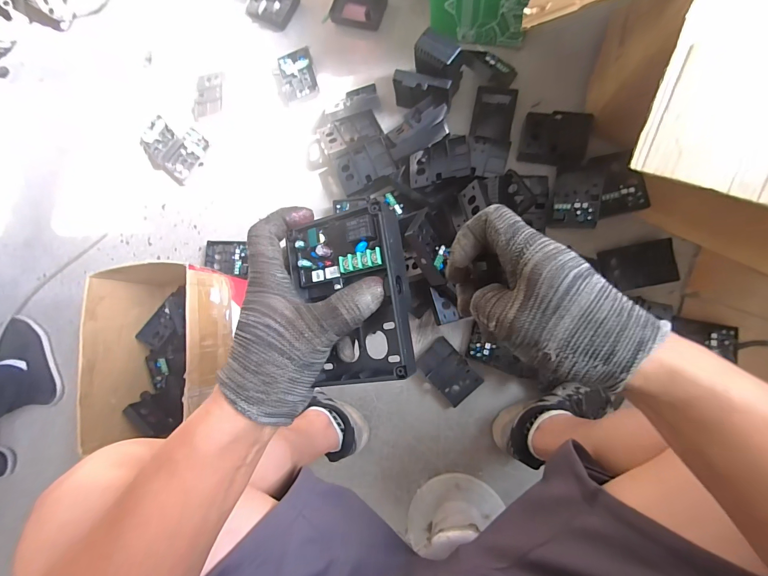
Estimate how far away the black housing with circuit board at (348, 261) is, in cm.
25.6
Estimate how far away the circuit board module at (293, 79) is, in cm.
82.3
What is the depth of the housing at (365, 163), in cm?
76.0
